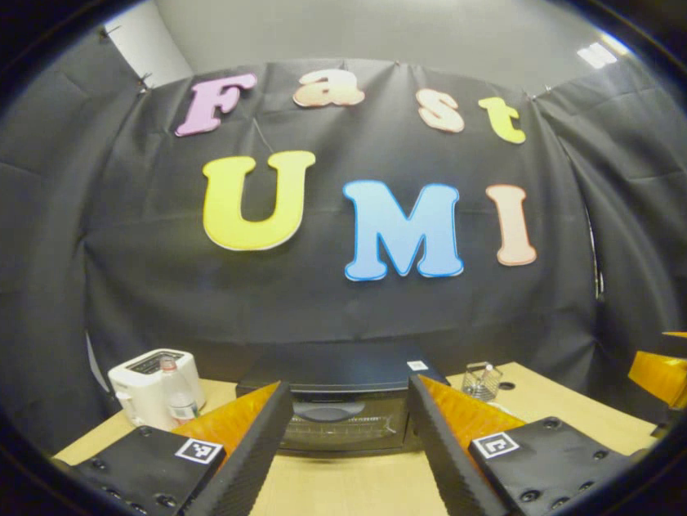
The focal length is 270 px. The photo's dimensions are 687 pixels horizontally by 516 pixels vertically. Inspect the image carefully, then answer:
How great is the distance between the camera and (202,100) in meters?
0.74

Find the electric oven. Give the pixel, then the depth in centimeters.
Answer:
[341, 412], 32.4 centimeters

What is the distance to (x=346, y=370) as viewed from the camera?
0.43 m

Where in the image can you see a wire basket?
(482, 381)

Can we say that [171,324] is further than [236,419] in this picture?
Yes

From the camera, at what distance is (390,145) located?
0.78m

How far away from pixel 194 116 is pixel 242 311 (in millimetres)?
836

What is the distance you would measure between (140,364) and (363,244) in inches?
27.06

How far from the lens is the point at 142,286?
25.63 inches

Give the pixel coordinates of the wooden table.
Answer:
(341, 506)

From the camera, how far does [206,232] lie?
690 millimetres

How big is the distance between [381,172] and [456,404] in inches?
30.47

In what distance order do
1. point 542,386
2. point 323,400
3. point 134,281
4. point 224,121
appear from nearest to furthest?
1. point 323,400
2. point 542,386
3. point 134,281
4. point 224,121

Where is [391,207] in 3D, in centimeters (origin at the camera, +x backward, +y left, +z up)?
(-75.1, -14.2, 17.1)

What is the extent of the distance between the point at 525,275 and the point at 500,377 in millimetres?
439

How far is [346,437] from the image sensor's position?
360 millimetres

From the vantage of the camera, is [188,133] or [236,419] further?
[188,133]

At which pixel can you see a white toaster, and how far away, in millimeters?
(149, 383), 345 millimeters

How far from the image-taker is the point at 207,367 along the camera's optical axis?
668mm

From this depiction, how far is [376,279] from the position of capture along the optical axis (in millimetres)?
726

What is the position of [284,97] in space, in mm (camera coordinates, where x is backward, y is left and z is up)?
(-763, 210, 660)
